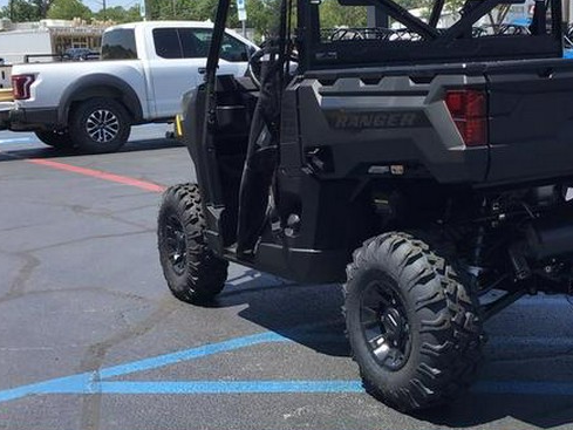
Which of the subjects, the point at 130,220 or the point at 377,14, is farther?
the point at 130,220

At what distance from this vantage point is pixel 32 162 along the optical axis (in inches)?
573

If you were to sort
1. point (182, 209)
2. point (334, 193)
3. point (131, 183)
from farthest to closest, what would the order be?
point (131, 183) → point (182, 209) → point (334, 193)

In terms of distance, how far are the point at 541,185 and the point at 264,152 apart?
1.63 meters

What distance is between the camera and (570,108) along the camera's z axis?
3608mm

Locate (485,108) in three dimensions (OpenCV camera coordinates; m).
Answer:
(0.79, -0.42, 3.43)

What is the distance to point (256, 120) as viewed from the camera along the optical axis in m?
4.76

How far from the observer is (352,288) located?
13.8 ft

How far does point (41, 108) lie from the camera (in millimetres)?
14414

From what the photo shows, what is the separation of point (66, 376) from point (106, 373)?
21 centimetres

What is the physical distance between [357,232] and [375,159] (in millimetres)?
756

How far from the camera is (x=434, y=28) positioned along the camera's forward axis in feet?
15.6

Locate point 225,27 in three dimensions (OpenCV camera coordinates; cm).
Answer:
(-36, -112, 526)

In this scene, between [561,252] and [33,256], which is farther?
[33,256]

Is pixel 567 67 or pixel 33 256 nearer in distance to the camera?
pixel 567 67

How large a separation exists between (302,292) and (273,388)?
183 centimetres

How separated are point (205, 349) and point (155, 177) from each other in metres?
7.01

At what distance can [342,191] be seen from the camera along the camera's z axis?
14.5 ft

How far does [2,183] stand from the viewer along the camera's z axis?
1222 centimetres

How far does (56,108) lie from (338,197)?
10967 millimetres

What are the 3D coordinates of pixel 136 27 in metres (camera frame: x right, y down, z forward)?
(-2.54, -3.19, 15.09)

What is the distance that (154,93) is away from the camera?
15174 mm

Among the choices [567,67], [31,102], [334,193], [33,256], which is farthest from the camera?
[31,102]
